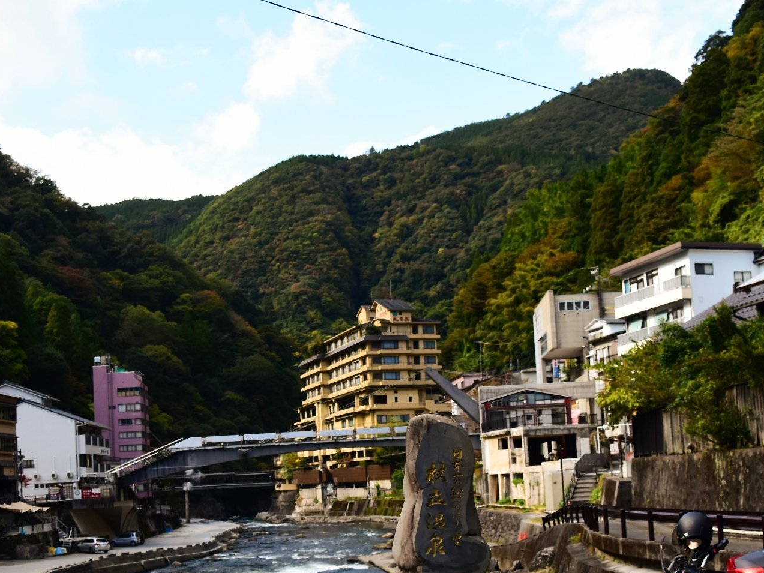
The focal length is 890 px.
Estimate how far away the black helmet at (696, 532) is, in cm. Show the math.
Endpoints: (693, 511), (693, 550)
Actual span ≈ 30.7 cm
Apparent span = 550 - 511 = 39 px
Distance = focal length × actual span / apparent span = 890 × 30.7 / 39 = 700.6 cm
